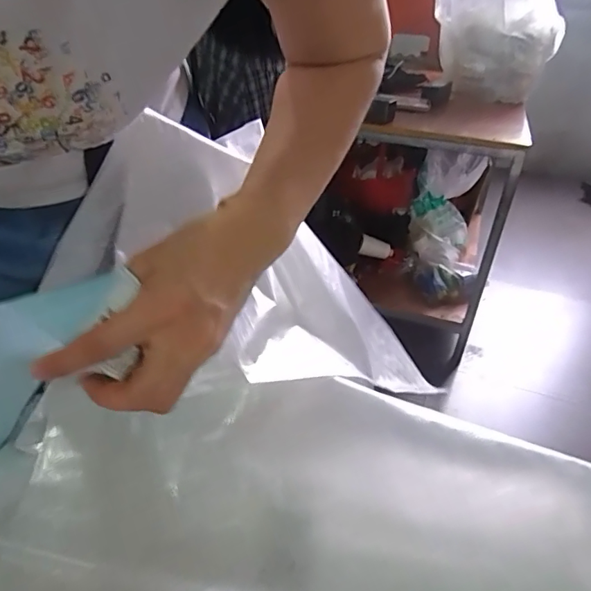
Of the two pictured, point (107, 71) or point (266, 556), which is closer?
point (107, 71)

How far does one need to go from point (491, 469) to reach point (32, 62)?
48.7 centimetres

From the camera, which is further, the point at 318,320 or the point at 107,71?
the point at 318,320

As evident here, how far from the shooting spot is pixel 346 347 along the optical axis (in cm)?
59.0

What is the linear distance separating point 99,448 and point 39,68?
1.112ft

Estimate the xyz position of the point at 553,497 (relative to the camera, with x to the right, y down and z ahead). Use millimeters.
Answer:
(239, 189, 445)

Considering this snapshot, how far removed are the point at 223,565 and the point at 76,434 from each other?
189mm

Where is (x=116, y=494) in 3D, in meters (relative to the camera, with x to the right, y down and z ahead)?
(-0.163, 0.181, 0.425)

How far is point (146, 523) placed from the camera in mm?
411

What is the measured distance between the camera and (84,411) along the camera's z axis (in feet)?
1.528

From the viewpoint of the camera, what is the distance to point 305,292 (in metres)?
0.569

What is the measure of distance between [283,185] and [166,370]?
144 millimetres

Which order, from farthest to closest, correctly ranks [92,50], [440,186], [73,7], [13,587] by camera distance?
[440,186] → [13,587] → [92,50] → [73,7]

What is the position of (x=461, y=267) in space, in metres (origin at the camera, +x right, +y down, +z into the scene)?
(0.542, -0.087, 1.597)

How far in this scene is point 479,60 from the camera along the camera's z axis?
1456 millimetres

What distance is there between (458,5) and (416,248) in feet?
2.370

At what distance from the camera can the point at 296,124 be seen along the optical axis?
0.357 meters

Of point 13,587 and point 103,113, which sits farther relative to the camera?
point 13,587

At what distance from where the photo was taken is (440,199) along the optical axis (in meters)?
1.666

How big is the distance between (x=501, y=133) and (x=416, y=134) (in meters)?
0.420

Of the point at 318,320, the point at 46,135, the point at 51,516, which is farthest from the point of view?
the point at 318,320

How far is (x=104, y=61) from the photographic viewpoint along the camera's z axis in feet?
0.822

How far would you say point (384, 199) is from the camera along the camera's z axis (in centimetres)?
151.3
